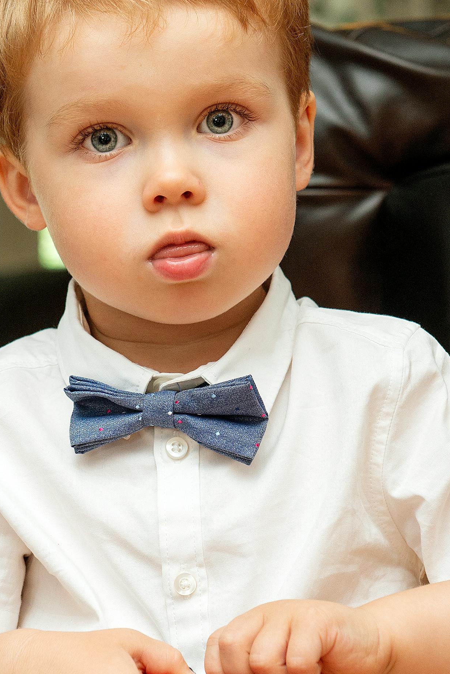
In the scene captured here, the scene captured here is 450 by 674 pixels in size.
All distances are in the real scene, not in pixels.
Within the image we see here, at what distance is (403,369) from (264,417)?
0.32 ft

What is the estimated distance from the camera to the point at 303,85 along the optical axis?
0.74 meters

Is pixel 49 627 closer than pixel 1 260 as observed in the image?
Yes

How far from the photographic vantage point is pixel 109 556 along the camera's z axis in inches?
26.6

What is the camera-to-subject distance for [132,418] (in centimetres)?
67

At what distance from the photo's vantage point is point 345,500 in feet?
2.20

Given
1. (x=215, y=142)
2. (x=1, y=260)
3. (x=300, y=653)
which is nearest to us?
(x=300, y=653)

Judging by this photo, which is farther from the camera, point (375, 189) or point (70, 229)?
point (375, 189)

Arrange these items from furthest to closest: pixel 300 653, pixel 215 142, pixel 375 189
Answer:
pixel 375 189
pixel 215 142
pixel 300 653

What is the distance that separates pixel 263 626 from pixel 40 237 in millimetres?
2723

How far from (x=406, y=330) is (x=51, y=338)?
25cm

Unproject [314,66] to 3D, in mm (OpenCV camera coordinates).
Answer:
(75, -225, 906)

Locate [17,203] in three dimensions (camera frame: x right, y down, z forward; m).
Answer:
(-0.14, -0.09, 0.76)

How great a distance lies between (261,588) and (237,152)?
268 mm

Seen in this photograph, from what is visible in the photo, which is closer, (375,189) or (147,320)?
(147,320)

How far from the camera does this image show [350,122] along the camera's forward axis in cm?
89

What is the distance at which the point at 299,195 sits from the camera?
891 mm

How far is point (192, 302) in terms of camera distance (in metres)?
0.66

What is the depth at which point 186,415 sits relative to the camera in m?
0.68

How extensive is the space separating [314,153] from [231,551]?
36 centimetres

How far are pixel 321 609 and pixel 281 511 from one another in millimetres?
108

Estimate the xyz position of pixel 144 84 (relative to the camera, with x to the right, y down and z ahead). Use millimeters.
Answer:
(-46, -145, 628)

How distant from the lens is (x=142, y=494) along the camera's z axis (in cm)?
68
